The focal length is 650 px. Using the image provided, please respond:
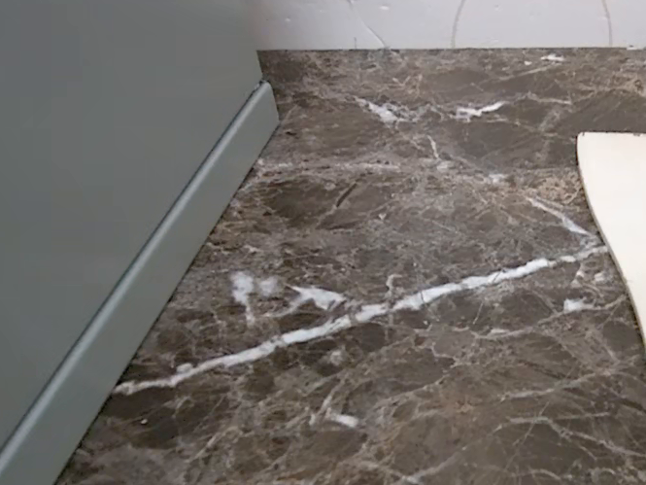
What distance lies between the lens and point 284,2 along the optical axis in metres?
0.443

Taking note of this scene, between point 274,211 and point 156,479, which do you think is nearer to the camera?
point 156,479

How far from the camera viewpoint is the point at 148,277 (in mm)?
261

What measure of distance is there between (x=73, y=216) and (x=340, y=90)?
174mm

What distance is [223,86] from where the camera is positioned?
0.310m

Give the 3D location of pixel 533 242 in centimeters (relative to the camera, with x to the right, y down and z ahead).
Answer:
(8.7, -0.1, 26.6)

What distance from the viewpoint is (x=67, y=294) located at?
0.230m

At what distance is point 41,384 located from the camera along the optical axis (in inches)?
8.67

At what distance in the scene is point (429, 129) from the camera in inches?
13.26

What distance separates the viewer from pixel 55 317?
0.226m

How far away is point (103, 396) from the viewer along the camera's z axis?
23.9 cm

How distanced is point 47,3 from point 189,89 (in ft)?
0.218

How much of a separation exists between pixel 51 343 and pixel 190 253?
0.233ft

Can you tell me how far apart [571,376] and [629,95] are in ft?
0.635

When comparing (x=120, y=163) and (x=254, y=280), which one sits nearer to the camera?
(x=120, y=163)

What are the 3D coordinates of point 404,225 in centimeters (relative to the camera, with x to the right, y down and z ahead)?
(3.5, -0.6, 28.6)

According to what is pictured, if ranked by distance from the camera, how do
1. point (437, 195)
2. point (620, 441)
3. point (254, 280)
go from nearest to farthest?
point (620, 441), point (254, 280), point (437, 195)

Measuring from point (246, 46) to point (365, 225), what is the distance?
0.299ft

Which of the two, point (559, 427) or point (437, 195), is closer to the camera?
point (559, 427)

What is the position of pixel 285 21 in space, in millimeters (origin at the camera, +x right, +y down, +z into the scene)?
(-14, -120, 447)

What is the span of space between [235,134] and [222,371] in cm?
11.0

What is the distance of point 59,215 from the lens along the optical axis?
0.229 meters

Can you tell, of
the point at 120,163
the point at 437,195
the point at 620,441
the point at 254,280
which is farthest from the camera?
the point at 437,195
